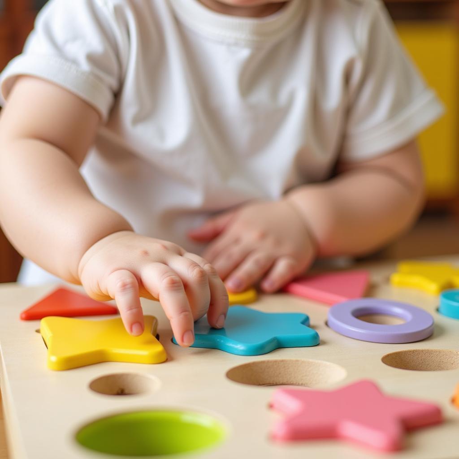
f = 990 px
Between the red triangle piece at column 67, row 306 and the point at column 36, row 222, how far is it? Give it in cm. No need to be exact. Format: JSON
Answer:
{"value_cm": 5}
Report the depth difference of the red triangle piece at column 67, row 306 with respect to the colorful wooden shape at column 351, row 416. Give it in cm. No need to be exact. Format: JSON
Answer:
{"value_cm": 15}
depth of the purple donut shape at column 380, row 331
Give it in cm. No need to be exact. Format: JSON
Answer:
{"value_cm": 51}
